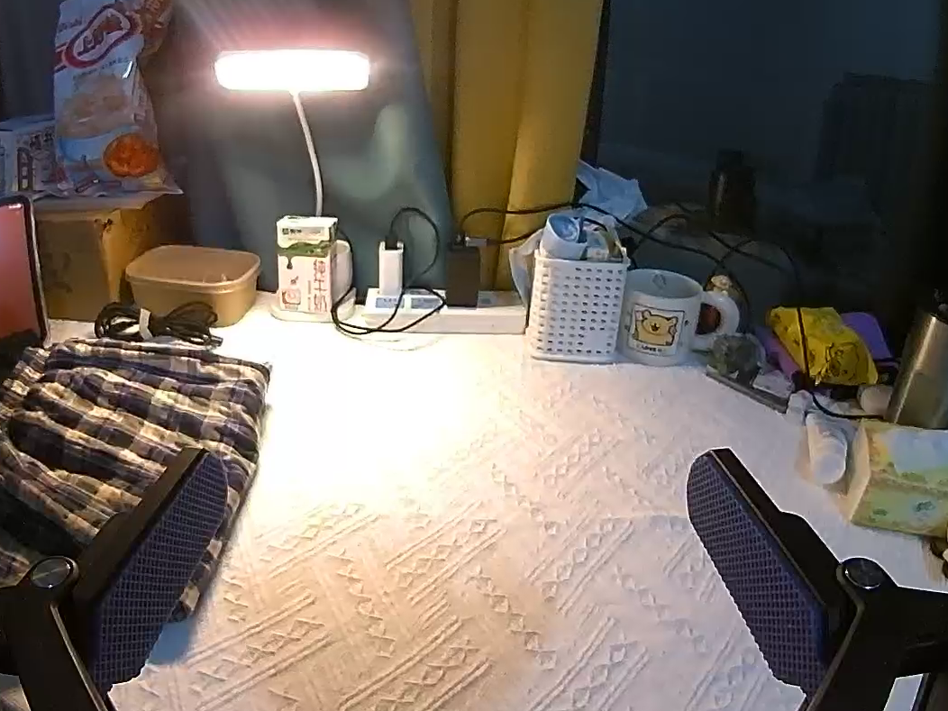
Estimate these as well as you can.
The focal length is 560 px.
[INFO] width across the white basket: 0.095 meters
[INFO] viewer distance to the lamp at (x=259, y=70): 0.491 meters
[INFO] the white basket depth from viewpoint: 0.565 meters
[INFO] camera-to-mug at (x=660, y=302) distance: 0.558 meters
